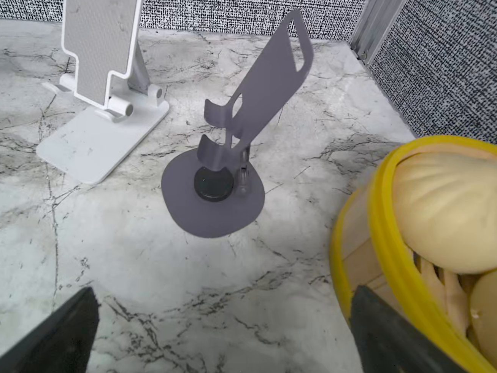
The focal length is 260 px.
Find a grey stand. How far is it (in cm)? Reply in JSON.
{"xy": [211, 182], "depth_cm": 20.9}
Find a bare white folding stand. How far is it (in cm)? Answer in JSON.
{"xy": [92, 143], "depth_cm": 22.0}
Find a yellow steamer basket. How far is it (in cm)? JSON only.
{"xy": [371, 259], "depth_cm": 13.9}
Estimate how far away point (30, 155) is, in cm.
21.3
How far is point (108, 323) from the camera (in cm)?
14.8
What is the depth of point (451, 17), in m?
0.313
